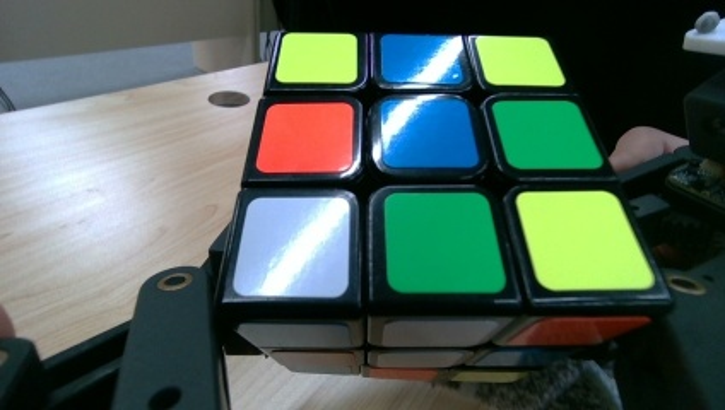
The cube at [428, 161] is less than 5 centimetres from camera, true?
no
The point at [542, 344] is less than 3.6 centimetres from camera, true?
no
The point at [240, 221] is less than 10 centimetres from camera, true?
yes
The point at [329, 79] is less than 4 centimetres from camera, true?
no
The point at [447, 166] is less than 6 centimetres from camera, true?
no
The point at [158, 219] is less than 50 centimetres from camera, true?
yes
